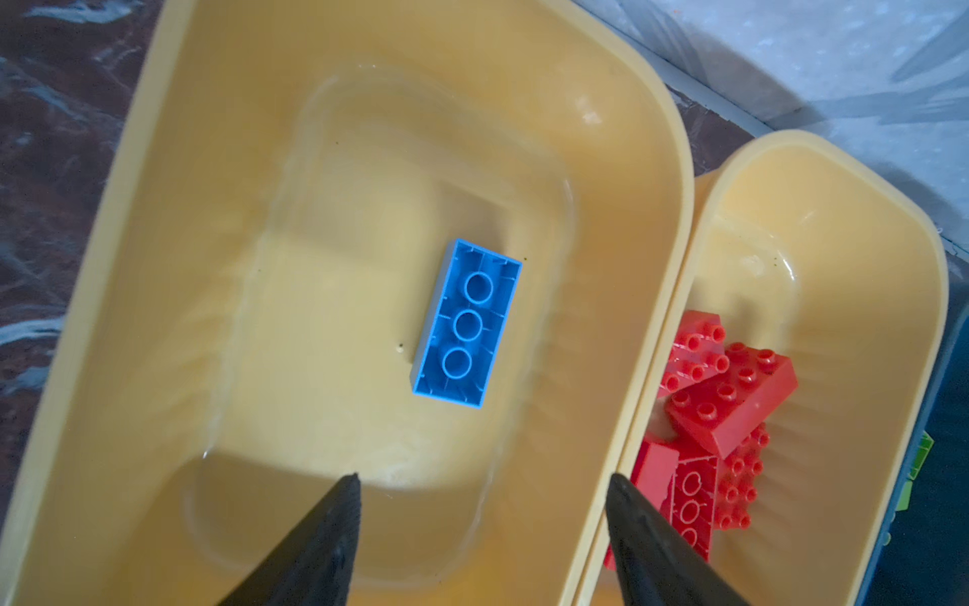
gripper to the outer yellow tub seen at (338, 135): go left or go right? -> I'd say left.
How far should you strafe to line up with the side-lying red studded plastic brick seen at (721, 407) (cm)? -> 13.2 centimetres right to line up with the side-lying red studded plastic brick seen at (721, 407).
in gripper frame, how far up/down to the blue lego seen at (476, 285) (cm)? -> For the arm to point straight at the blue lego seen at (476, 285), its up/down shift in gripper coordinates is 2.6 centimetres up.
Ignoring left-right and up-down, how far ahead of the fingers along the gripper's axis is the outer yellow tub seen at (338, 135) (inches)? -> Approx. 3.9 inches.
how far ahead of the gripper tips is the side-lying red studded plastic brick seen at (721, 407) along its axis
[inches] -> 3.1 inches.
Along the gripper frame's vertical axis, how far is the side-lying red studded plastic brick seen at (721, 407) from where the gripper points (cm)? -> The TCP, moving up or down in the gripper frame to center on the side-lying red studded plastic brick seen at (721, 407), needs to go 4.3 centimetres down.
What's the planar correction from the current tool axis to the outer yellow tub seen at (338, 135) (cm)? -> The alignment correction needed for the outer yellow tub seen at (338, 135) in the gripper's frame is 6.0 centimetres left and 8.2 centimetres up.
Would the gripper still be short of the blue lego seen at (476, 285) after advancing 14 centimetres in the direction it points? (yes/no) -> No.
